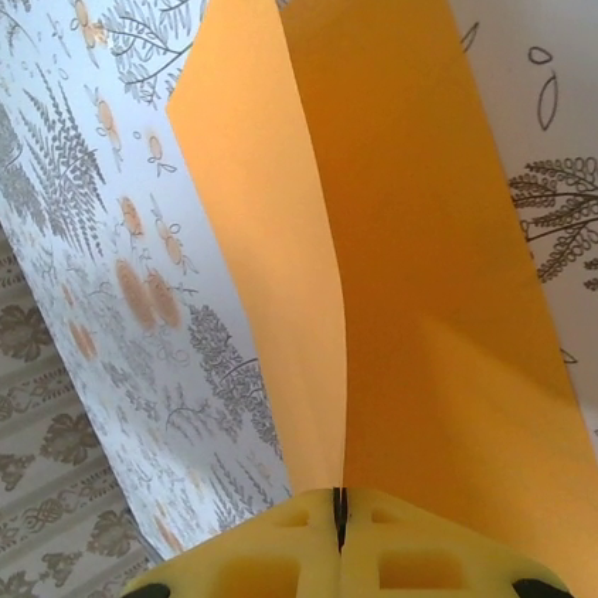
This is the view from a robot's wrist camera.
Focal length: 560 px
Input: How do I get my jaws over to the orange paper sheet at (330,122)? Need all three directions. Report lengths in cm. Round it. Number only. Positive means right and down and forward.
Output: +0, -6, +5
